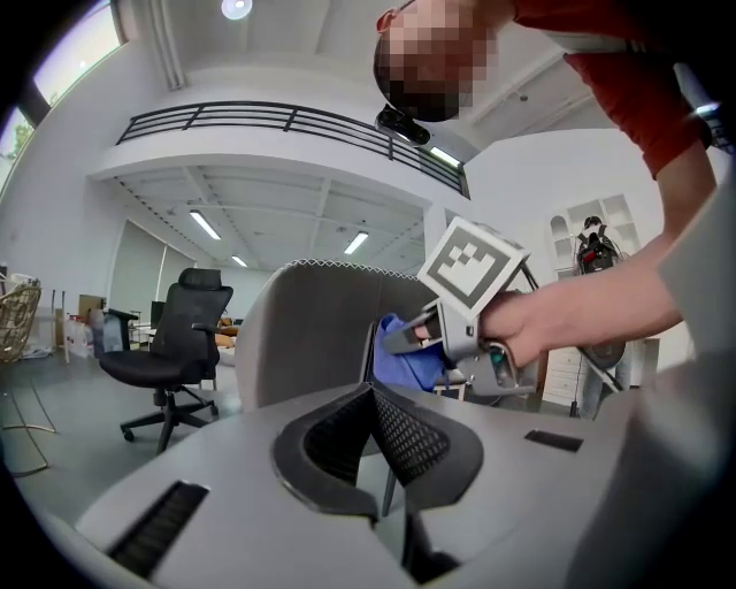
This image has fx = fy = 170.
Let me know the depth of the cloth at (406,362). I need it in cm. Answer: 21.1 cm
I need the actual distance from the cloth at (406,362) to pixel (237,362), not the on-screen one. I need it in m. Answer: 0.286 m
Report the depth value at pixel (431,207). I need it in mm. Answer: 2291 mm
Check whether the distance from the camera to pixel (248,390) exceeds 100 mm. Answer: Yes
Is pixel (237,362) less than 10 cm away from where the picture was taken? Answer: No
